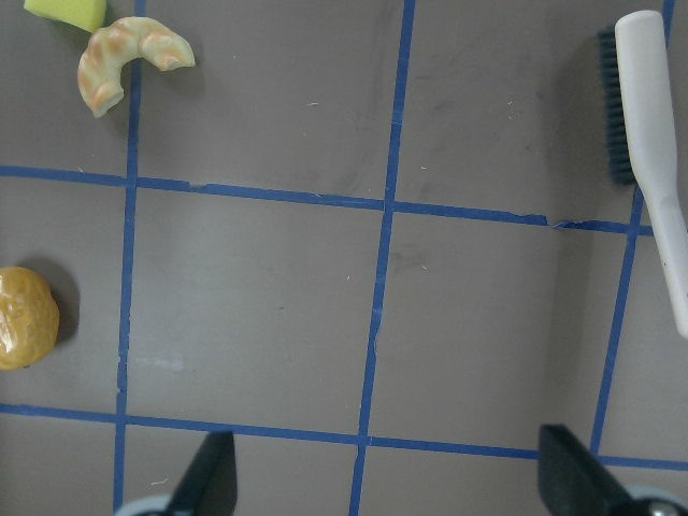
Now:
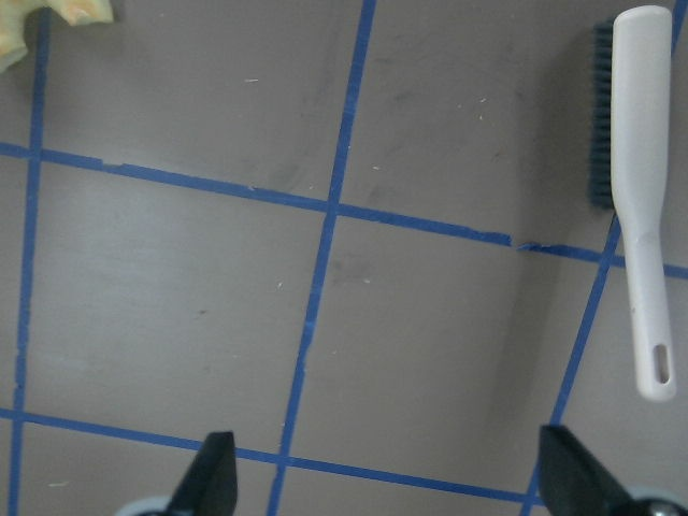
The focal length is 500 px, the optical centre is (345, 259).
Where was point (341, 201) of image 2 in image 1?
[396, 199]
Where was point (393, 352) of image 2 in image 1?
[453, 330]
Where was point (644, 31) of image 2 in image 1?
[641, 31]
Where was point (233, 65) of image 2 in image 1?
[297, 92]
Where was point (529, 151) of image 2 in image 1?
[554, 141]
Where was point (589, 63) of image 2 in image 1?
[597, 64]
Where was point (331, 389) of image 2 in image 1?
[400, 370]
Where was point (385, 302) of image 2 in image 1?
[441, 285]
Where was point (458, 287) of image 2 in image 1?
[505, 266]
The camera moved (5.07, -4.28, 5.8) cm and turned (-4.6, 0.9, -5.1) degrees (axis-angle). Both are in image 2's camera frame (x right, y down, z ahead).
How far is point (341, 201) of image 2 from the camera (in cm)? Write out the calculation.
Match in image 1: (396, 199)
Lens distortion: small
With the camera's turn undone = (396, 199) rotated by (4.6, -0.9, 5.1) degrees = (396, 162)
Shift in x = 396 - 341 = 55 px
Pixels from centre = 396 - 345 = 51 px
Depth = (focal length * move right - pixels from centre * move ahead) / shift = (500 * 5.07 - 51 * 5.8) / 55 = (2535 - 295.8) / 55 = 2239.2 / 55 = 40.7 cm
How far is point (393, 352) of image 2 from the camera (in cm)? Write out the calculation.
Match in image 1: (453, 330)
Lens distortion: small
With the camera's turn undone = (453, 330) rotated by (4.6, -0.9, 5.1) degrees = (439, 298)
Shift in y = 298 - 352 = -54 px
Pixels from centre = 298 - 259 = 39 px
Depth = (focal length * move down - pixels from centre * move ahead) / shift = (500 * (-4.28) - 39 * 5.8) / (-54) = (-2140 - 226.2) / (-54) = -2366.2 / (-54) = 43.8 cm
